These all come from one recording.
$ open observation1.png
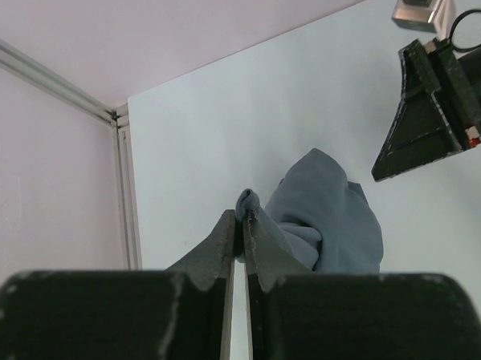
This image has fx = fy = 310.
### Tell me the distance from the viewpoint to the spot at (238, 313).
55.8 centimeters

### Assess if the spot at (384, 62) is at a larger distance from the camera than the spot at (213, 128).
nope

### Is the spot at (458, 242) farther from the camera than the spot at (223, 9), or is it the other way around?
the spot at (223, 9)

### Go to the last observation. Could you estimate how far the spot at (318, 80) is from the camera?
60.6 centimeters

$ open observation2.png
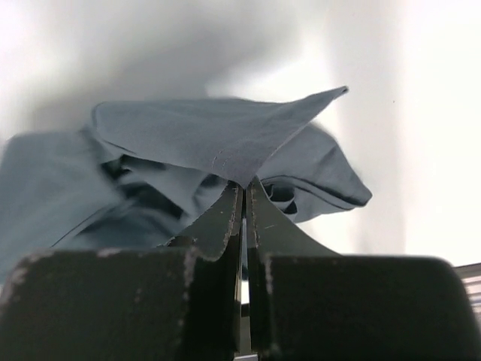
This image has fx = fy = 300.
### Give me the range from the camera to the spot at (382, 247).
39.5 centimeters

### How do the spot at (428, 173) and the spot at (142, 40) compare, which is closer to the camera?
the spot at (142, 40)

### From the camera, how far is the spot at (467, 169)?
34.9 centimeters

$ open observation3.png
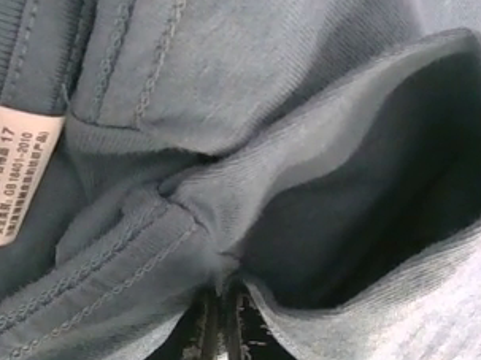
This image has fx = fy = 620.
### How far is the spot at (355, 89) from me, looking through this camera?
11.5 centimeters

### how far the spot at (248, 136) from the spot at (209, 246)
2.4 centimeters

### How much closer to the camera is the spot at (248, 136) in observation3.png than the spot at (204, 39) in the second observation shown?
19.0 centimeters

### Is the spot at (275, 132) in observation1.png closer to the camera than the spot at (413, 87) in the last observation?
nope

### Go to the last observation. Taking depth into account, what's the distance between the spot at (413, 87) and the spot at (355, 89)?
2.1 centimeters

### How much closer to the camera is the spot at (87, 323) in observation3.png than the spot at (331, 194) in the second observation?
24.0 centimeters

